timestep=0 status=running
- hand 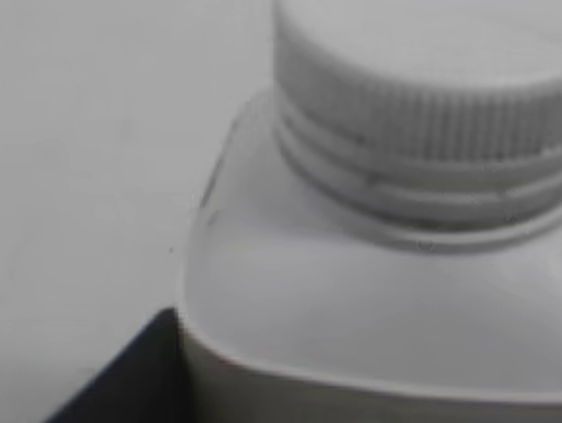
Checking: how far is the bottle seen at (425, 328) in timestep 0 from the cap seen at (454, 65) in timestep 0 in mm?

27 mm

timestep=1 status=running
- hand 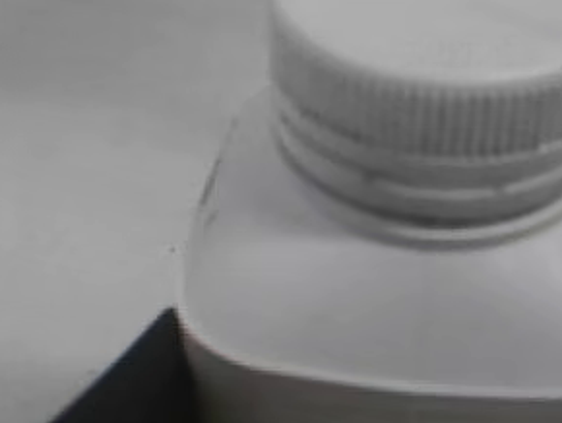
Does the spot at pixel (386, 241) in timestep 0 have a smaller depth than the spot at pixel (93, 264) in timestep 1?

Yep

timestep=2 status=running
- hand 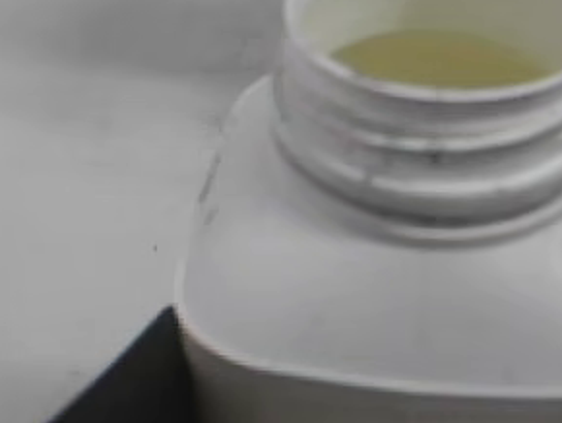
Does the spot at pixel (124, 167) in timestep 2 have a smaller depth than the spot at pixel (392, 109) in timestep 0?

Nope

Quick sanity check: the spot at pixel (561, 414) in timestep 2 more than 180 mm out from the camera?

Nope

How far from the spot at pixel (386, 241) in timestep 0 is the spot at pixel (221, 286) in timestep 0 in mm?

18 mm

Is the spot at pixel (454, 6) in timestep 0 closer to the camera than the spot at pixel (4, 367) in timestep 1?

Yep

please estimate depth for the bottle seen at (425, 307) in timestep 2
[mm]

96 mm

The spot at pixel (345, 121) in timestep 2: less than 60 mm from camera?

Nope

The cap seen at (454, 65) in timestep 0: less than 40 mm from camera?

Nope

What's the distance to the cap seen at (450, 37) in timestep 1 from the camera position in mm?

94 mm

